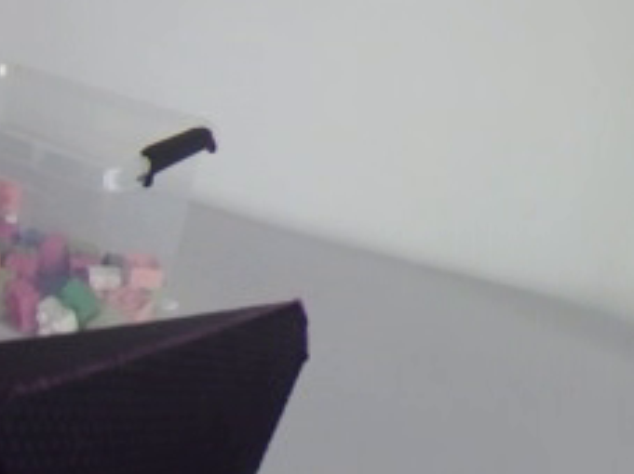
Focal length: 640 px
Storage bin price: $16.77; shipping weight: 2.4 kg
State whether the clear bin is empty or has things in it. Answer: It has things in it
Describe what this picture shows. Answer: A clear plastic bin with a black handle or latch holds pink, white and green blocks on a pale grey surface, with a dark gripper part in the foreground.
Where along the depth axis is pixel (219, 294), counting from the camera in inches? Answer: ~25.7 inches.
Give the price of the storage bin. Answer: $16.77
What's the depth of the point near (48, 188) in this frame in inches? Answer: ~16.7 inches.
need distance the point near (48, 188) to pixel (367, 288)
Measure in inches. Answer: ~15.9 inches.
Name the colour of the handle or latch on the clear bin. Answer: Black
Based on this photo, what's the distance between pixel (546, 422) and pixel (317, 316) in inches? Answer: ~9.8 inches.
